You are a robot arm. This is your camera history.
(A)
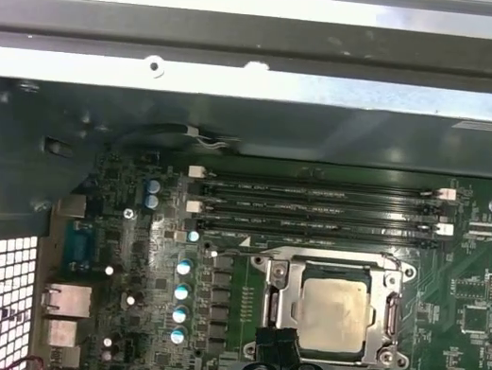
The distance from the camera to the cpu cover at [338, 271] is 9 inches.
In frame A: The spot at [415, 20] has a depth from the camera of 10 inches.
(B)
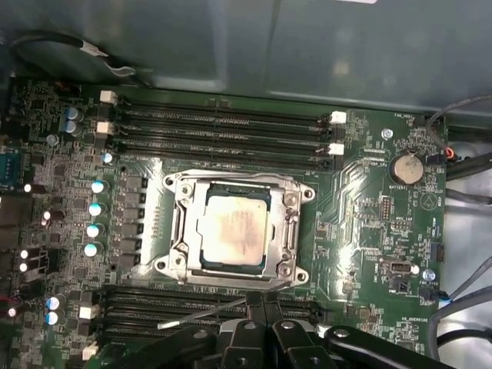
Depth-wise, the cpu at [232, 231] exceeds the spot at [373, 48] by 2 inches.
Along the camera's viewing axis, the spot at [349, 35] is 5 inches out.
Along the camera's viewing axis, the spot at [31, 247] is 8 inches out.
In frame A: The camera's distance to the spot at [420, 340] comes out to 9 inches.
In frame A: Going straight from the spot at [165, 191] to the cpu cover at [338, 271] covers 5 inches.
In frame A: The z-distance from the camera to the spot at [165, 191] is 9 inches.
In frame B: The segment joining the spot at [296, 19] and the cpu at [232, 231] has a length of 5 inches.
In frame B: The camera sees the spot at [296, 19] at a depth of 5 inches.
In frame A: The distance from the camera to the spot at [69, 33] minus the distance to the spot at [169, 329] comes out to -6 inches.
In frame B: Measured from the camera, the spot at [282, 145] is 8 inches away.
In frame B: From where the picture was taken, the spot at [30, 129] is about 8 inches away.
